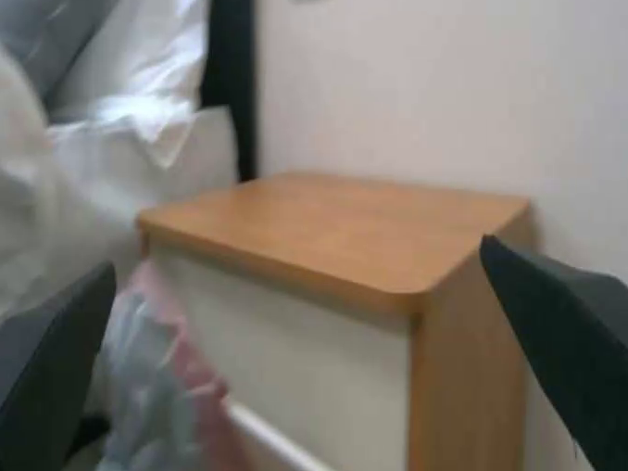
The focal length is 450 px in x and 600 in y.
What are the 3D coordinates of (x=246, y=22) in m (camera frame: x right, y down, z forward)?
(-0.123, -0.293, 0.807)

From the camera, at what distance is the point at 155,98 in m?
0.70

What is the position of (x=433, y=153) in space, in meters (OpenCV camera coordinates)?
(0.171, -0.090, 0.673)

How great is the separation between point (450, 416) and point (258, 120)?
0.57 metres

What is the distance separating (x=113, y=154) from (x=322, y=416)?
41.5 cm

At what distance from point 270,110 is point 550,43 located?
45.5cm

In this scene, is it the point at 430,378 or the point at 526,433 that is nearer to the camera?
the point at 430,378

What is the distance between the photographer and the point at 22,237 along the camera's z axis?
0.46 meters

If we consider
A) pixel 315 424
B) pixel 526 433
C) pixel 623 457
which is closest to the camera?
pixel 623 457

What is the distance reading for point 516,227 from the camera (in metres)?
0.54

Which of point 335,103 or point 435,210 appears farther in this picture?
point 335,103

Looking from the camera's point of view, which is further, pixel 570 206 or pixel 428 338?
pixel 570 206

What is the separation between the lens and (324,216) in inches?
21.40

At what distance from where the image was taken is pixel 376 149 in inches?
28.61

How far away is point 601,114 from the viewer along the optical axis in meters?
0.55

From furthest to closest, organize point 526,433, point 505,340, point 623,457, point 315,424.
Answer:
point 526,433 → point 505,340 → point 315,424 → point 623,457

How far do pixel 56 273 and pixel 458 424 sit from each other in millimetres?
486

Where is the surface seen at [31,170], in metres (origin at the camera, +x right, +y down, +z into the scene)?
(-0.297, -0.052, 0.442)

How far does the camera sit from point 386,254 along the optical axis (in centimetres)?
42.6

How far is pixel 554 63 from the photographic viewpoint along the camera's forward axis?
56.7 cm

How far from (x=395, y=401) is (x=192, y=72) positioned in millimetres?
538

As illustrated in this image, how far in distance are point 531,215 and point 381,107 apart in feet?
0.80

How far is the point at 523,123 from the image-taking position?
597 mm
